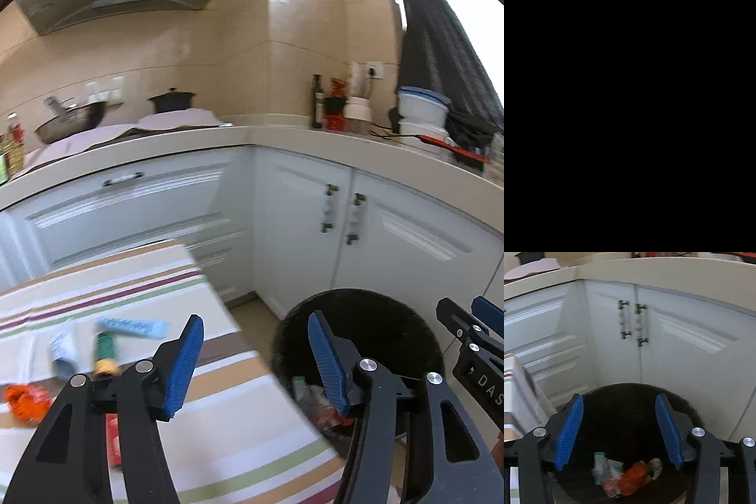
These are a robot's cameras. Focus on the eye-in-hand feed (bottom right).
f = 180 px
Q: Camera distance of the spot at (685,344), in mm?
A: 353 millimetres
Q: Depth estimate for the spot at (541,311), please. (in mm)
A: 649 millimetres
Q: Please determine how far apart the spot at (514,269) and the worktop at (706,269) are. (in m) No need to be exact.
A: 0.85 metres
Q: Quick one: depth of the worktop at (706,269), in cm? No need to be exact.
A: 20 centimetres
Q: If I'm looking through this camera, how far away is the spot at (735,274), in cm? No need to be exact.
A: 17 centimetres
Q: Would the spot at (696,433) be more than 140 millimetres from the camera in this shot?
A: nope
